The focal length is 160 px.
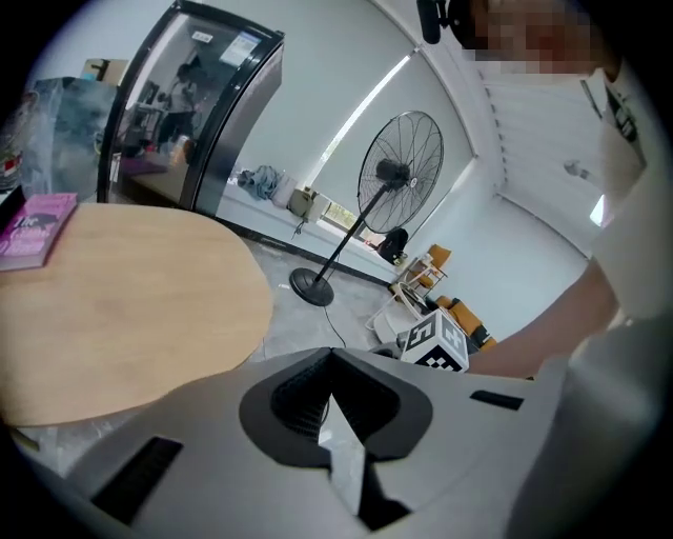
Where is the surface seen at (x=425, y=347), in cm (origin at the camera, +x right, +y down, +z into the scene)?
(10.5, 8.9, 15.9)

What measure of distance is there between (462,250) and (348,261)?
2275 millimetres

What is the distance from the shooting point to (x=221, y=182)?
599 millimetres

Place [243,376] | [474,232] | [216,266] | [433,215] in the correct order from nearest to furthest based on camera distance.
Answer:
[243,376] → [216,266] → [433,215] → [474,232]

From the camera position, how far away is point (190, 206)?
0.401 meters

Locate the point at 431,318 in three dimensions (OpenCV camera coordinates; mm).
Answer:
(136, 66, 198)

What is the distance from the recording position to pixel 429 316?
0.208 metres

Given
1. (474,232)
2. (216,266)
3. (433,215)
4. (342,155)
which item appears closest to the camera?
(216,266)

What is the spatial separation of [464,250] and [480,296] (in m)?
0.879

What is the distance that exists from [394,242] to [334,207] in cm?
99.1

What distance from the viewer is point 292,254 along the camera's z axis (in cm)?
155.9

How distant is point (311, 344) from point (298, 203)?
3.471 feet

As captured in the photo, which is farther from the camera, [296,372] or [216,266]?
[216,266]

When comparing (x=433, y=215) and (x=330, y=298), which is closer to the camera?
(x=330, y=298)

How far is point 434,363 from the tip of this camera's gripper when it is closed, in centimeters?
13.1

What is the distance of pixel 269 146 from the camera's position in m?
1.067

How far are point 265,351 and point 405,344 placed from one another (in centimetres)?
70.5

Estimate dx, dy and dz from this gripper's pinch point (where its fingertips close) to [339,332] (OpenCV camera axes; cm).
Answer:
(2.8, 38.6, 99.2)

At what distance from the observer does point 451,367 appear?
0.146 meters

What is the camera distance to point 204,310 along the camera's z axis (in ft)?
0.785

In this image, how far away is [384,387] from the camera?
6.2cm

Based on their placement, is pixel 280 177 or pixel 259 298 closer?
pixel 259 298

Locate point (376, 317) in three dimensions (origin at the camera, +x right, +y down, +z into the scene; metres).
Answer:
(0.380, 0.413, 1.362)

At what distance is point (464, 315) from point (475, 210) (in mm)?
1845

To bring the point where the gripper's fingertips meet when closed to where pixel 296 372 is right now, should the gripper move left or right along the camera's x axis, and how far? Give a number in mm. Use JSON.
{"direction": "left", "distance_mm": 28}

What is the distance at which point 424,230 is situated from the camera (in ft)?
7.229

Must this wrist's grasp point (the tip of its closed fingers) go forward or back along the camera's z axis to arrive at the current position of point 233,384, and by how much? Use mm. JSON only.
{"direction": "back", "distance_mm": 53}
